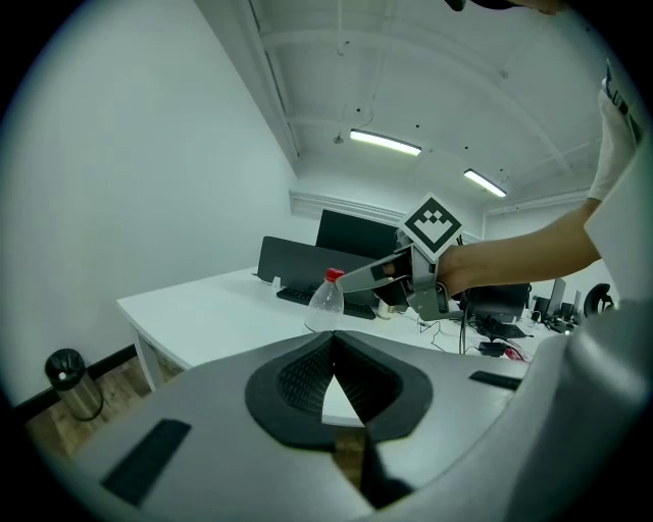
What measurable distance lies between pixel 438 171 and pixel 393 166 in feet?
3.580

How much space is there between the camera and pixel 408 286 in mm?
207

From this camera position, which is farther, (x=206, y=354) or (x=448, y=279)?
(x=206, y=354)

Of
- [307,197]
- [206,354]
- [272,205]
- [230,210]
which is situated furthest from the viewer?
[307,197]

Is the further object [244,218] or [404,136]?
[404,136]

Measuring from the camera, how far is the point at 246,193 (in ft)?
5.612

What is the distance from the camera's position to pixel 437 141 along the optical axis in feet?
6.838

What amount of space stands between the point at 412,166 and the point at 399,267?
411.3 centimetres

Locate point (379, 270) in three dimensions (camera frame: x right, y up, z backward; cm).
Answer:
(6.7, -1.6, -20.4)

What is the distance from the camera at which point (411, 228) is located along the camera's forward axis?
0.171 metres

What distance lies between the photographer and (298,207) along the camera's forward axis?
3483 millimetres

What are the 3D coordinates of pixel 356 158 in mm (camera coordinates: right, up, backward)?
(654, 2487, -3407)

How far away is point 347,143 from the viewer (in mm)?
2956

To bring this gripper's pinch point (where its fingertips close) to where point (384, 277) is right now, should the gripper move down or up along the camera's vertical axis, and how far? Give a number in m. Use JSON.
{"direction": "up", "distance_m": 0.027}

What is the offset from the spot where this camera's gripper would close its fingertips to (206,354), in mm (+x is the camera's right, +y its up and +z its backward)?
(-268, -148, -133)

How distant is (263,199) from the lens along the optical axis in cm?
217.4

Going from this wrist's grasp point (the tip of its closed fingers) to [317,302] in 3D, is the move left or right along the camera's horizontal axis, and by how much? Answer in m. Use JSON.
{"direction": "left", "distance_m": 0.028}

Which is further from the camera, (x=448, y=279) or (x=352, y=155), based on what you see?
(x=352, y=155)

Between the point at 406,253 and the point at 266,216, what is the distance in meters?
2.553

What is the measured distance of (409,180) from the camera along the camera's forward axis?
338.7cm

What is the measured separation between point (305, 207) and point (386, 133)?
2.288 meters

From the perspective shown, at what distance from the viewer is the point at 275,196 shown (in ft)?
8.422

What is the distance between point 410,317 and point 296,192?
3329 mm

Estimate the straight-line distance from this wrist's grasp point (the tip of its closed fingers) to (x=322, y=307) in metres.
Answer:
0.137

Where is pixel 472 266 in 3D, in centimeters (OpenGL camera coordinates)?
(18.9, -1.0, -16.2)

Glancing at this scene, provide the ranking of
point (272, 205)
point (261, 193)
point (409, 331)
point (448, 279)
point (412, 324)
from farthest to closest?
point (272, 205) → point (261, 193) → point (412, 324) → point (409, 331) → point (448, 279)

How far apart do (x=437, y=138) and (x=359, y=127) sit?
1.434 meters
